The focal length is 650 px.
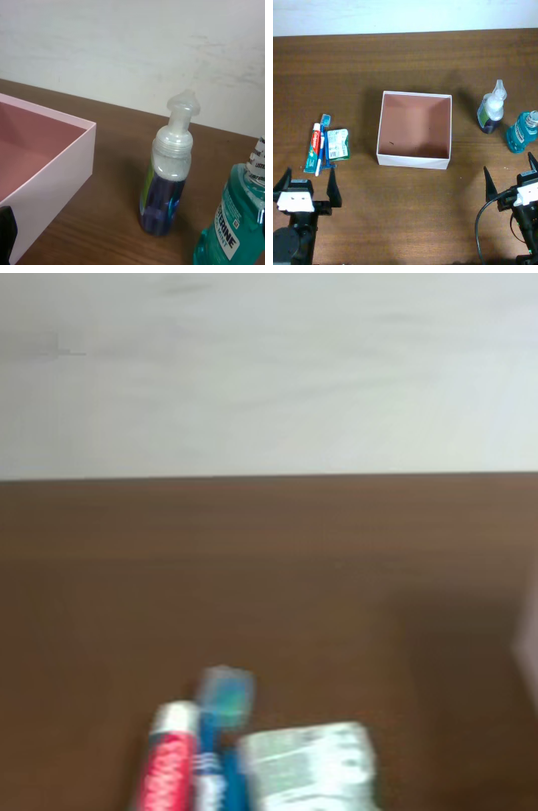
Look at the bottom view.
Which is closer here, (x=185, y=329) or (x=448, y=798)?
(x=448, y=798)

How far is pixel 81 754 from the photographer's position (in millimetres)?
322

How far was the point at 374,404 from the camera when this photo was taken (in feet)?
1.97

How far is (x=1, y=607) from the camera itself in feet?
1.42

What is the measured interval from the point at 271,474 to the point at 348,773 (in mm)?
394

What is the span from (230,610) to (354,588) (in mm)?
90

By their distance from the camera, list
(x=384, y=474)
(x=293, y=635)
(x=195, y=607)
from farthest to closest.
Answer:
(x=384, y=474) → (x=195, y=607) → (x=293, y=635)

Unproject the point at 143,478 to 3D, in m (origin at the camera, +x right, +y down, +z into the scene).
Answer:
(-0.119, -0.060, 0.621)

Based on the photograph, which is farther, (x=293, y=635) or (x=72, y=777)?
(x=293, y=635)

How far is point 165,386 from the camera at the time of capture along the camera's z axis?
0.58 meters

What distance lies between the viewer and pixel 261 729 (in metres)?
0.34

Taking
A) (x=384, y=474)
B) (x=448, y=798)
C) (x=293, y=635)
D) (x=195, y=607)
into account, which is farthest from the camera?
(x=384, y=474)

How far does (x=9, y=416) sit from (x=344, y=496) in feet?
1.02

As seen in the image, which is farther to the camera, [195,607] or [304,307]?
[304,307]

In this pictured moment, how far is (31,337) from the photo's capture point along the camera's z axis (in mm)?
559

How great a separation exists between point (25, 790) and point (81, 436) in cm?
37.6

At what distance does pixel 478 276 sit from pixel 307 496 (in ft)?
0.77

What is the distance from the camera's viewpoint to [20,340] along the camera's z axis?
1.837 ft

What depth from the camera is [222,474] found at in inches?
24.83

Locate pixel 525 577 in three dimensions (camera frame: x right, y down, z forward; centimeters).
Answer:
(18.6, 2.6, 46.9)

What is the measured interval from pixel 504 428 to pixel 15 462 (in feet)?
1.52

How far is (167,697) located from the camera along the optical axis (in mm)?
357

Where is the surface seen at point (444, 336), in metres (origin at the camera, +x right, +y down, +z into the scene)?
(0.154, -0.180, 0.572)
